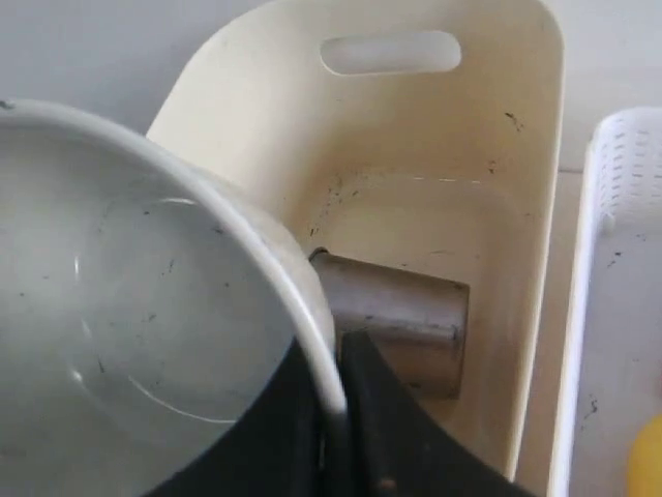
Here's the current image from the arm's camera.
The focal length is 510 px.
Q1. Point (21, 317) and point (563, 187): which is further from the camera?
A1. point (563, 187)

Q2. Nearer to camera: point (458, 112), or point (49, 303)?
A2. point (49, 303)

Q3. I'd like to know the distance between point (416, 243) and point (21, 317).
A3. about 22.7 centimetres

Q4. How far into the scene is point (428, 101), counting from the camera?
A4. about 28.9 centimetres

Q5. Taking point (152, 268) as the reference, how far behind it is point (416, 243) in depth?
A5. about 17.3 centimetres

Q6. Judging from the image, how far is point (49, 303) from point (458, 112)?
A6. about 22.3 centimetres

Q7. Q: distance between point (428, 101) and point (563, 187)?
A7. about 9.8 centimetres

